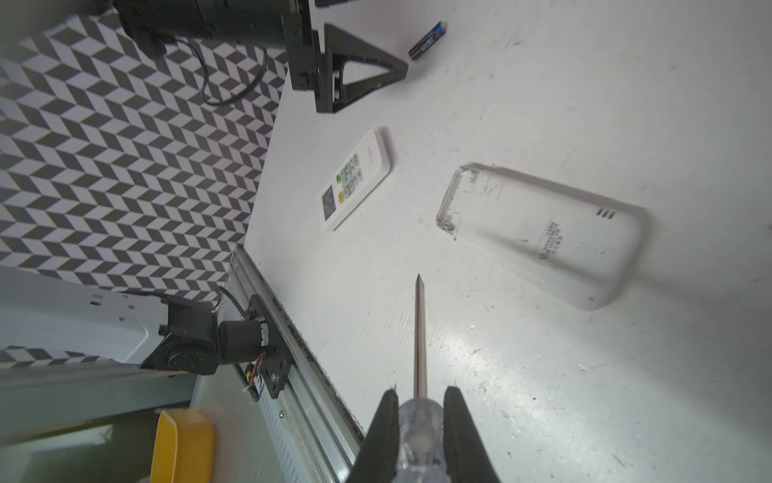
Estimate the distance between the camera and the white remote control. 29.5 cm
So how far is the battery seen at (438, 31) from the white remote control seen at (366, 168)? 14.1 cm
What distance is the battery from the camera at? 26.0 cm
